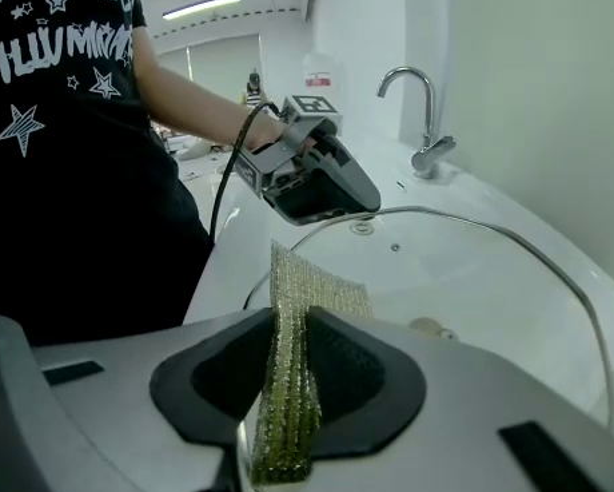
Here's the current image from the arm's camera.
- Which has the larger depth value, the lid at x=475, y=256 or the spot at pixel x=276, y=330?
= lid at x=475, y=256
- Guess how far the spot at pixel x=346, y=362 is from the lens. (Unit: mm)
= 85
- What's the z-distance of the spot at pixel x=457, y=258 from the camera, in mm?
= 282
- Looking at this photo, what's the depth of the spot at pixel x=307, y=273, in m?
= 0.131
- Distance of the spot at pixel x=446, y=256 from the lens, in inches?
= 11.4
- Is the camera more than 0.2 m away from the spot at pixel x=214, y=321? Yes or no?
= no
